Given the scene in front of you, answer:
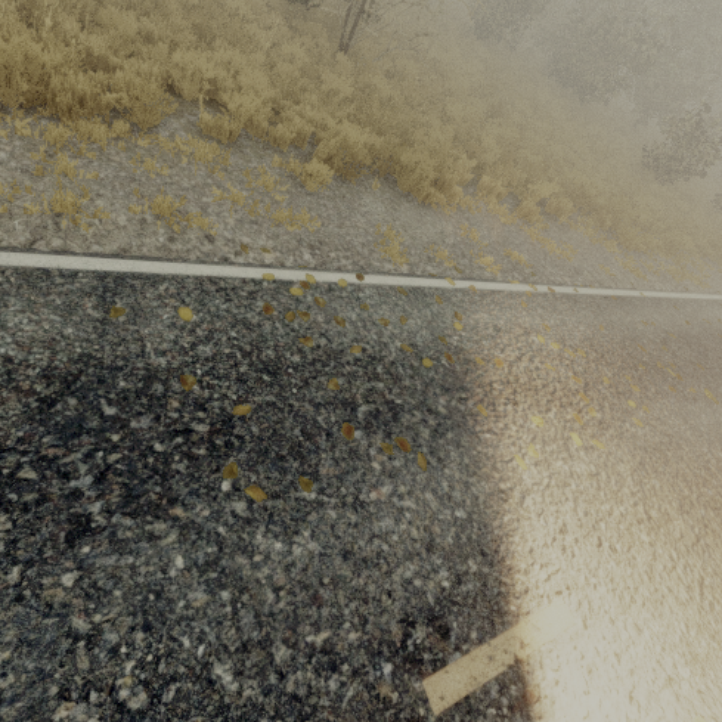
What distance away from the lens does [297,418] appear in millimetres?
3770

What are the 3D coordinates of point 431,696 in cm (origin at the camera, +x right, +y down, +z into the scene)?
(41, 197, 303)

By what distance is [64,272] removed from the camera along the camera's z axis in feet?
11.8

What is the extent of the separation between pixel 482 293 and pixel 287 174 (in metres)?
3.21

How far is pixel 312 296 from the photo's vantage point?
191 inches

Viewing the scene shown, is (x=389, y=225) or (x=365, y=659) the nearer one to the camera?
(x=365, y=659)

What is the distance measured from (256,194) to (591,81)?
22552 mm

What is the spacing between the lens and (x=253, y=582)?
2.90m

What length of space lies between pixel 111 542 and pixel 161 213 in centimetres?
330

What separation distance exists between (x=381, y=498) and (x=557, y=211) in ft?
31.3

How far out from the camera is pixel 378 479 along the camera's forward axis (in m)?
3.78

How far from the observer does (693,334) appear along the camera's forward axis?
31.0 ft

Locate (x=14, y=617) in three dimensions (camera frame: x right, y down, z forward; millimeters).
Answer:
(-1651, 1206, 2278)

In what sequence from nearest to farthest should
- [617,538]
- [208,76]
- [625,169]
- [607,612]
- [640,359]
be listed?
[607,612] → [617,538] → [208,76] → [640,359] → [625,169]

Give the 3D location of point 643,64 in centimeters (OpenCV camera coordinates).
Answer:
(1273, -1351, 2093)

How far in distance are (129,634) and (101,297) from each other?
2.37 m

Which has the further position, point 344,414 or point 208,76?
point 208,76

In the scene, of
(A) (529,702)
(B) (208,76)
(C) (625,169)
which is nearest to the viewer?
(A) (529,702)

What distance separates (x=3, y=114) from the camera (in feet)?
14.4

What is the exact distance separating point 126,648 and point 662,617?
424cm

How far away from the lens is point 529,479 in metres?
4.62

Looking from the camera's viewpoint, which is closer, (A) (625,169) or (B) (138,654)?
(B) (138,654)

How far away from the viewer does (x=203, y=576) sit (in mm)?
2780
